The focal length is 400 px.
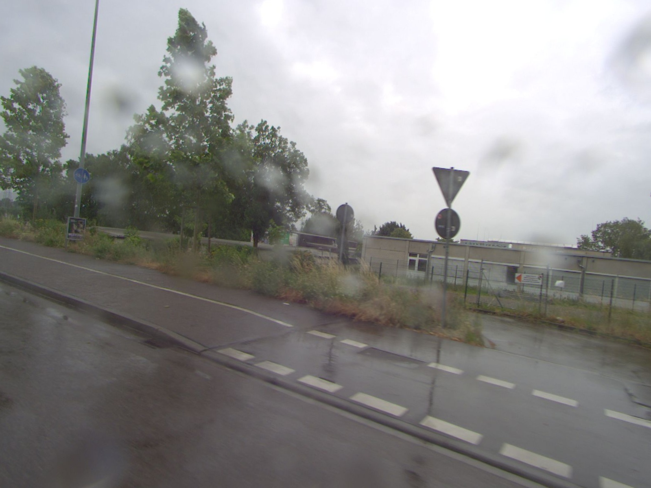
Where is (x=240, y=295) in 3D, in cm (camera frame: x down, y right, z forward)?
(116, -198, 935)

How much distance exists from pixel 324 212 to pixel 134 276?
117 feet

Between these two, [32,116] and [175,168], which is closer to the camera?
[175,168]

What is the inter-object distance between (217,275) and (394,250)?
3294 cm

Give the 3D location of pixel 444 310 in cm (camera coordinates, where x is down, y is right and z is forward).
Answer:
(129, 237, 796)

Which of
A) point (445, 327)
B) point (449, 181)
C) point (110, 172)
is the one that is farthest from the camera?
point (110, 172)

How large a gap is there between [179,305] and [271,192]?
119 feet

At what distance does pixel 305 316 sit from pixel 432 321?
2.92 meters

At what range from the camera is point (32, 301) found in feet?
23.5

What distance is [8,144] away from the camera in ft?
66.4

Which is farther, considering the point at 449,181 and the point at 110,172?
the point at 110,172

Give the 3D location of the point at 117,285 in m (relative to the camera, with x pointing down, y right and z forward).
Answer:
(0.91, -4.74, 9.17)

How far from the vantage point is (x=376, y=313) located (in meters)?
8.46

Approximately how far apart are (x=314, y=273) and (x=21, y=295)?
6.57 metres

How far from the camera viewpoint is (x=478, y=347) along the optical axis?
7.32m

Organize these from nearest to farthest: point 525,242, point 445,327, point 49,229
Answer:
point 445,327 → point 49,229 → point 525,242

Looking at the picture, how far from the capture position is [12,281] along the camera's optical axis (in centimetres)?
881

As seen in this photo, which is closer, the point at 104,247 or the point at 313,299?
the point at 313,299

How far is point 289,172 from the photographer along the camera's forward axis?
4595 centimetres

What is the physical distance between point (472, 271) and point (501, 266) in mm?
2596

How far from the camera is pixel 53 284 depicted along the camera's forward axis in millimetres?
8513

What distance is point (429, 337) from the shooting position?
302 inches

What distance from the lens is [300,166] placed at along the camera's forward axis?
47.0 meters
